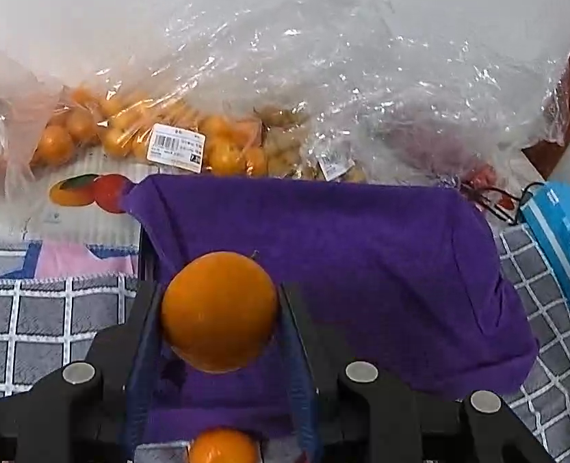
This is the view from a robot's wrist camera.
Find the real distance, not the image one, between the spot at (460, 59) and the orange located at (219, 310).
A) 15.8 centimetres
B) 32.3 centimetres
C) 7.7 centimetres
B) 32.3 centimetres
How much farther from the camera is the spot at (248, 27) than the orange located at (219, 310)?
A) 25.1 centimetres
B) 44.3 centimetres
A) 25.1 centimetres
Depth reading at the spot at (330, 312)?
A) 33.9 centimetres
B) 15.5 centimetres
A) 33.9 centimetres
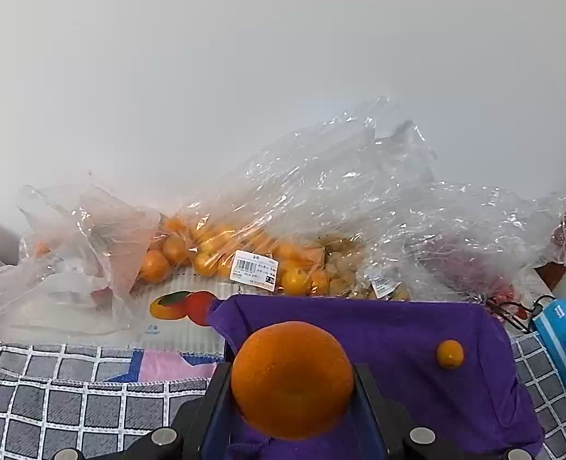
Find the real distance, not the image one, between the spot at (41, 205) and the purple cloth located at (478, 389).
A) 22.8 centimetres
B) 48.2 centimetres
B) 48.2 centimetres
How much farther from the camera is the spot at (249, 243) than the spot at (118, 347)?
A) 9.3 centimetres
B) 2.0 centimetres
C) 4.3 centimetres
A) 9.3 centimetres
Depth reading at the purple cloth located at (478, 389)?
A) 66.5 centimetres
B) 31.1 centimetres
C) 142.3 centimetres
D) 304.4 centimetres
B) 31.1 centimetres
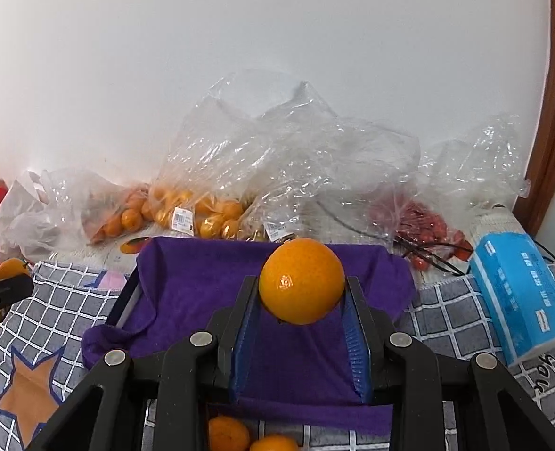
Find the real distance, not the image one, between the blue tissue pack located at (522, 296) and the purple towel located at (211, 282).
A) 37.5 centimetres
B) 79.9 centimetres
A) 37.5 centimetres
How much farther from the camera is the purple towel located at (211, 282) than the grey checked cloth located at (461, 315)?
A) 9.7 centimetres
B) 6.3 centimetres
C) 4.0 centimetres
A) 9.7 centimetres
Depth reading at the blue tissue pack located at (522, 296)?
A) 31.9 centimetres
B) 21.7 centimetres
B) 21.7 centimetres
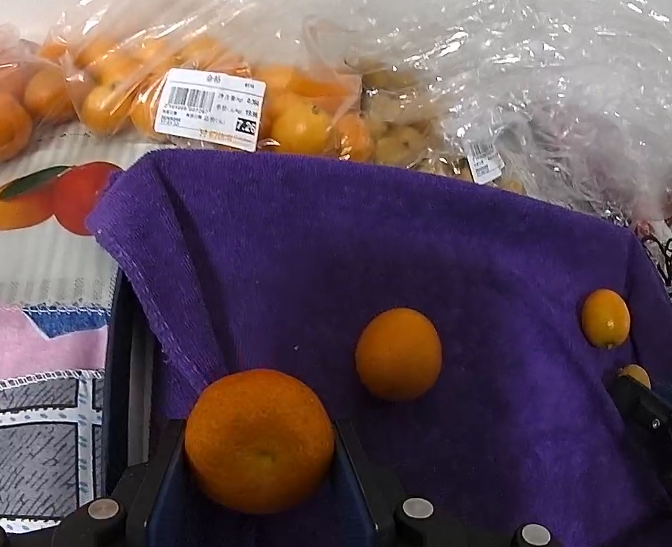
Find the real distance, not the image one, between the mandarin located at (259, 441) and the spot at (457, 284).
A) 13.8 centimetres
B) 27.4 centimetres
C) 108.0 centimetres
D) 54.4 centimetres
A) 13.8 centimetres
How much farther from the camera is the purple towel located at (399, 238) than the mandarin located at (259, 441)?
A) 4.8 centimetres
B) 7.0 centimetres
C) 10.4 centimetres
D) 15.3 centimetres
C) 10.4 centimetres
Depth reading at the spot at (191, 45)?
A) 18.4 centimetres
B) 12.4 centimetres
A) 18.4 centimetres
